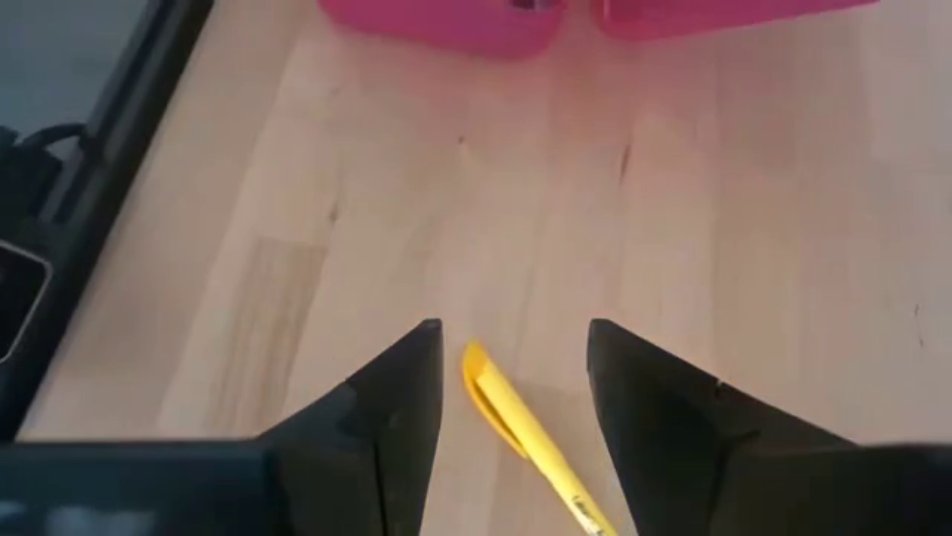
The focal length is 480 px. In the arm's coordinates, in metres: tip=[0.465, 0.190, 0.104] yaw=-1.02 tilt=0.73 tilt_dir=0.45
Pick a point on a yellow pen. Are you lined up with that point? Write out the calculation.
Yellow pen: pixel (513, 417)
Spot straight below the gripper: (477, 394)
Offset right in the image ~ 0.014 m
Offset up in the image ~ -0.009 m
Image right, in the arm's axes = (cos(yaw), sin(yaw)) = (cos(-1.02), sin(-1.02)) = (0.523, -0.852)
Image up, in the arm's axes = (-sin(yaw), cos(yaw)) = (0.852, 0.523)
Move = offset right * image right + offset up * image up = 0.014 * (0.523, -0.852) + (-0.009) * (0.852, 0.523) = (0.000, -0.017) m
New position = tip + move = (0.465, 0.190) + (0.000, -0.017) = (0.465, 0.173) m
Length of the move = sqrt(0.000**2 + (-0.017)**2) = 0.017 m
Lined up (within 0.02 m)? 0.017 < 0.02, so yes
